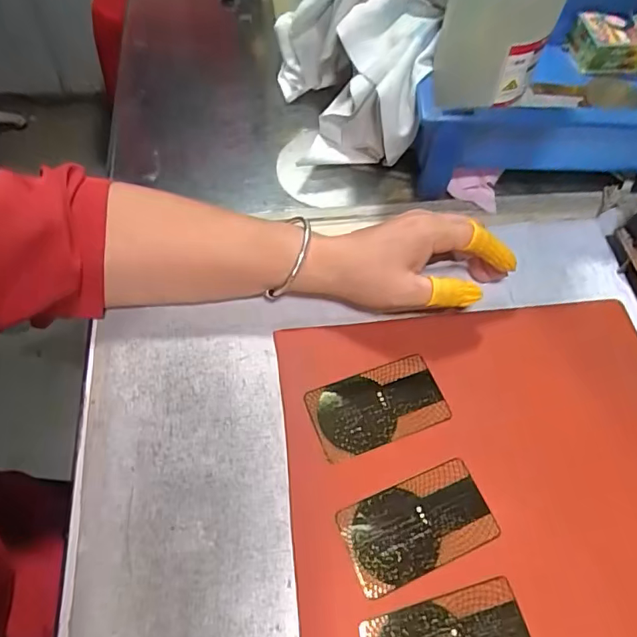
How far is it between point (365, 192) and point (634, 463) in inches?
11.34

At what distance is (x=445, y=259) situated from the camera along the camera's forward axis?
0.38 m

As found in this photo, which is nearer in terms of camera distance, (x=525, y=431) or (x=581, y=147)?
(x=525, y=431)

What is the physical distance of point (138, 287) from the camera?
1.096ft

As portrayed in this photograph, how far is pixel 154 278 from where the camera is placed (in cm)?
32.7

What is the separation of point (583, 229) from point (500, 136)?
12.2 centimetres

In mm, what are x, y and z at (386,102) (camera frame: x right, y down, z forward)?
(50, -158, 359)

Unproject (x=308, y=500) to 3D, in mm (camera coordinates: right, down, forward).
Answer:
(-6, 107, 289)

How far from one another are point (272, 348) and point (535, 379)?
0.18m

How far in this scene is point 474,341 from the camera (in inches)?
13.53

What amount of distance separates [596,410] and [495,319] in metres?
0.09

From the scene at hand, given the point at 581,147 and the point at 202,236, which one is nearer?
the point at 202,236

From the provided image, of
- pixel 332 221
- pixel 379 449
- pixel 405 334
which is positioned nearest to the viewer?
pixel 379 449

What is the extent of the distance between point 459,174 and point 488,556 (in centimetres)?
29.0

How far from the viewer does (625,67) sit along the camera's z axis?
454 millimetres

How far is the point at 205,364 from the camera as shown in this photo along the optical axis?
33.1 centimetres

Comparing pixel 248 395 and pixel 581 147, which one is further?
pixel 581 147

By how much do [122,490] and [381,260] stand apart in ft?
0.69

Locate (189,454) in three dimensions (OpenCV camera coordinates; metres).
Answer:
(-0.080, 0.084, 0.303)

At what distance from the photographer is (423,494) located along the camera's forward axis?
0.955 feet

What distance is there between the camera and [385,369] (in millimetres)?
327

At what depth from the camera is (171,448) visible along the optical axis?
305 millimetres

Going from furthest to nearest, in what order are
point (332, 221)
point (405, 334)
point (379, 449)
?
point (332, 221) > point (405, 334) > point (379, 449)
